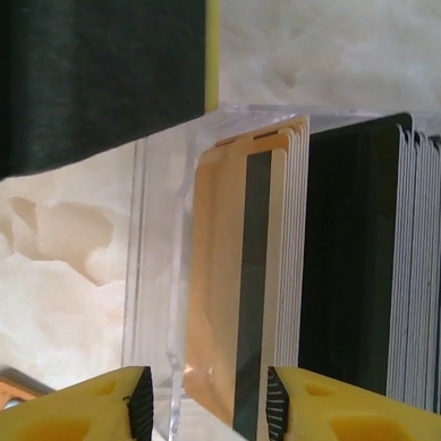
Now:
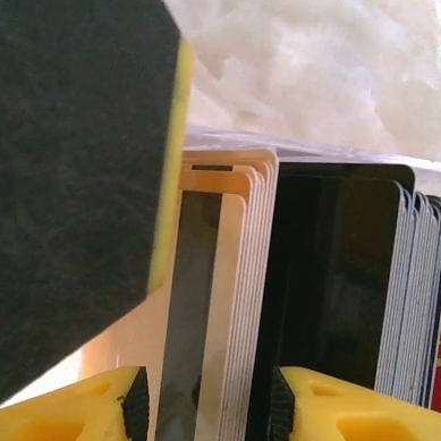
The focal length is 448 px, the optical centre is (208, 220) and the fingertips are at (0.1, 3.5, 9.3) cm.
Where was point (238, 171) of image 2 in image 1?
[282, 133]
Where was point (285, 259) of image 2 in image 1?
[326, 199]
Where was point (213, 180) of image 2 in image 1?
[266, 142]
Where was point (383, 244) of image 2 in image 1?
[392, 181]
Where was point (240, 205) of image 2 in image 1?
[283, 156]
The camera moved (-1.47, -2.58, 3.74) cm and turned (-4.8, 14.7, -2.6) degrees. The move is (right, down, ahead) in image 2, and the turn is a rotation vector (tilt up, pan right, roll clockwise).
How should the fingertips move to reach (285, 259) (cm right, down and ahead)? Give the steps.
In image 1: (326, 199)
Lens distortion: small
Corrected for the turn = (326, 199) rotated by (4.8, -14.7, 2.6) degrees = (210, 165)
Disparity in y = 165 − 259 = -94 px
Pixels from centre = 165 − 220 = -55 px
Depth = (focal length × move down − pixels from centre × move ahead) ÷ disparity = (448 × (-2.58) − (-55) × 3.74) ÷ (-94) = (-1155.84 − (-205.7)) ÷ (-94) = -950.14 ÷ (-94) = 10.1 cm
Right of the camera = (x − centre x) × depth ÷ focal length = (285 − 208) × 10.1 ÷ 448 = 1.7 cm
Down from the camera = (y − centre y) × depth ÷ focal length = (259 − 220) × 10.1 ÷ 448 = 0.9 cm
From the fingertips = (right, down, depth) − fingertips = (1.7, 0.9, 10.1) − (0.1, 3.5, 9.3) = (1.6, -2.6, 0.8) cm
If I closed now, would that point be between the fingertips? no
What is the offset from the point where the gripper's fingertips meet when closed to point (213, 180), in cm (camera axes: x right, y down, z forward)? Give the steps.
In image 1: (266, 142)
Lens distortion: small
Corrected for the turn = (266, 142) rotated by (4.8, -14.7, 2.6) degrees = (155, 103)
Disparity in y = 103 − 180 = -77 px
Pixels from centre = 103 − 220 = -117 px
Depth = (focal length × move down − pixels from centre × move ahead) ÷ disparity = (448 × (-2.58) − (-117) × 3.74) ÷ (-77) = (-1155.84 − (-437.58)) ÷ (-77) = -718.26 ÷ (-77) = 9.3 cm
Right of the camera = (x − centre x) × depth ÷ focal length = (213 − 208) × 9.3 ÷ 448 = 0.1 cm
Down from the camera = (y − centre y) × depth ÷ focal length = (180 − 220) × 9.3 ÷ 448 = -0.8 cm
From the fingertips = (right, down, depth) − fingertips = (0.1, -0.8, 9.3) − (0.1, 3.5, 9.3) = (0.0, -4.3, 0.0) cm
If I closed now, would that point be between the fingertips? no
